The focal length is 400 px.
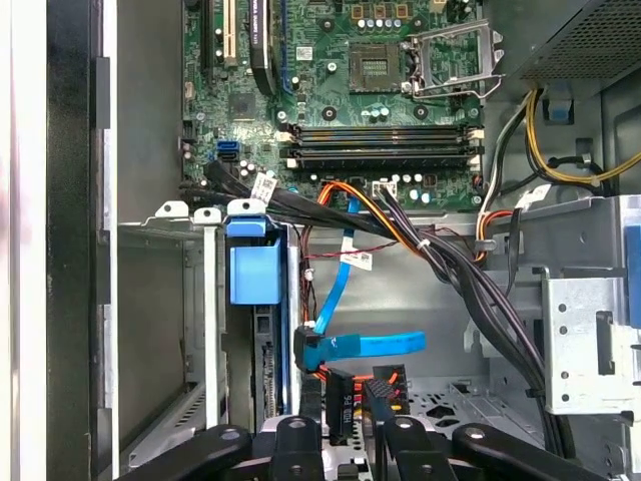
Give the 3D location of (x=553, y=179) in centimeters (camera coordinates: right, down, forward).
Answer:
(17.4, -4.8, 29.2)

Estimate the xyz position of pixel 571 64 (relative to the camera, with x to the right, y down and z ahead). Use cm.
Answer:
(17.8, -12.6, 27.6)

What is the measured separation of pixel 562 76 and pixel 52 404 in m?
0.374

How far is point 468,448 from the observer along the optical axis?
0.106 meters

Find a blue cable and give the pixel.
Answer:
[371, 346]

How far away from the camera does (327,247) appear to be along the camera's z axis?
0.335 m

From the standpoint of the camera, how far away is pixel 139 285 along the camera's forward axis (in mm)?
248

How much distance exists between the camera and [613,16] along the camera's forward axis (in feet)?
0.723

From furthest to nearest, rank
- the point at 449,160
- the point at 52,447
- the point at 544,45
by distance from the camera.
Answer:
the point at 449,160, the point at 544,45, the point at 52,447

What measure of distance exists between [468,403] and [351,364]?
94mm

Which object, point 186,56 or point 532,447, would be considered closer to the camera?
point 532,447

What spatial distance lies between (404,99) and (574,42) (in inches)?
4.74

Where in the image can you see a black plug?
(341,404)

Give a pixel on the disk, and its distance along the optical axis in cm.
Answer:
(252, 274), 18.1 cm

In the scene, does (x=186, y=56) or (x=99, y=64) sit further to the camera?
(x=186, y=56)

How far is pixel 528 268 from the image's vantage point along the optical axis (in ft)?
0.859

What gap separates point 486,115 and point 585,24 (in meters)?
0.111

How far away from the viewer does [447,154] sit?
317 mm

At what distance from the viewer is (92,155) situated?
0.168 meters

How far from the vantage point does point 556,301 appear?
17.7 centimetres
